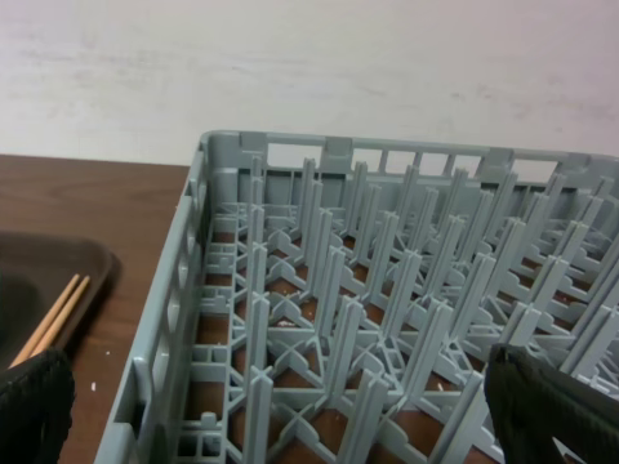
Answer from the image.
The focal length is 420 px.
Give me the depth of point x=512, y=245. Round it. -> 37cm
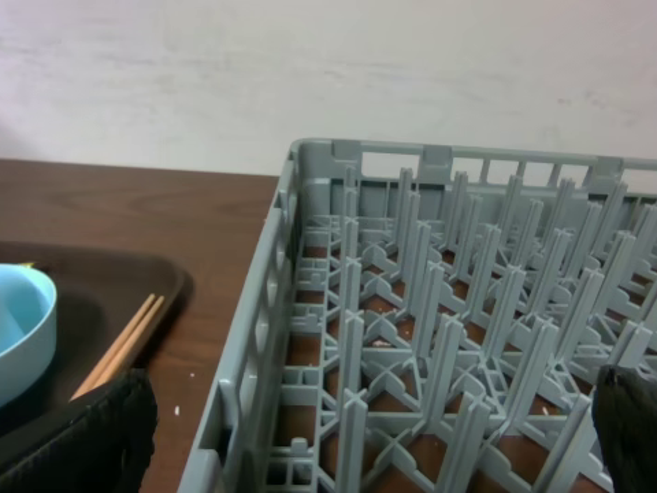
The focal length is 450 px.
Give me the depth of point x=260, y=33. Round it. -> 53cm
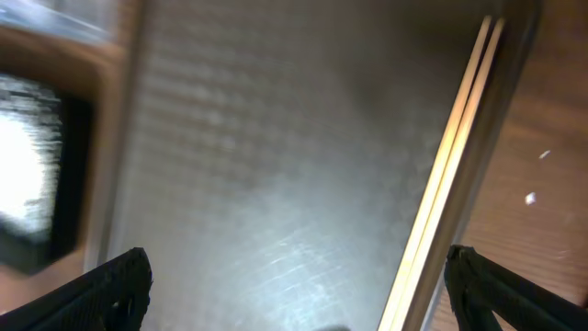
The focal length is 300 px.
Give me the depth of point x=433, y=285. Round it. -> 22cm
